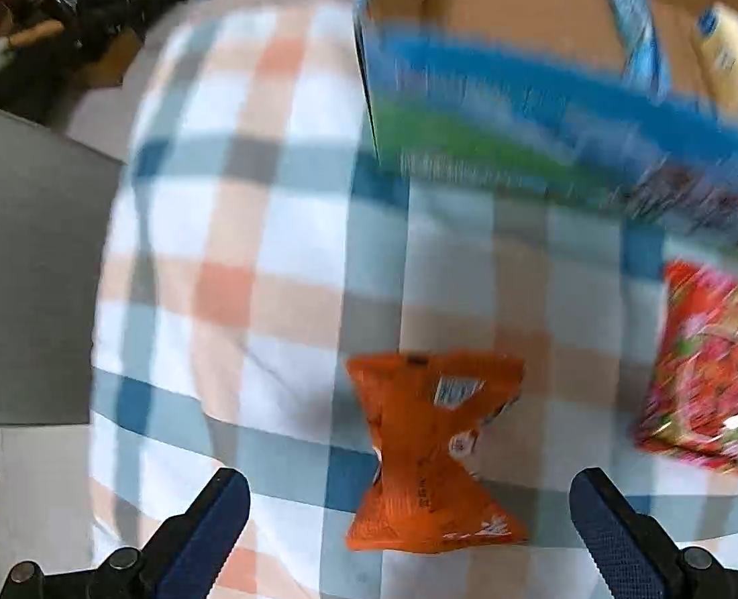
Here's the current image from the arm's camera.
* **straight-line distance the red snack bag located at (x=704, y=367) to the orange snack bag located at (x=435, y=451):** 5.3 in.
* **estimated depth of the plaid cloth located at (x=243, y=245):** 7.1 in.
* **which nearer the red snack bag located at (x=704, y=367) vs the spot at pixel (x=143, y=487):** The red snack bag located at (x=704, y=367).
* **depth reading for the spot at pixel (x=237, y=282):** 7.0 in.
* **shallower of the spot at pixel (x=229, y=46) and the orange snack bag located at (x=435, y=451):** The orange snack bag located at (x=435, y=451).
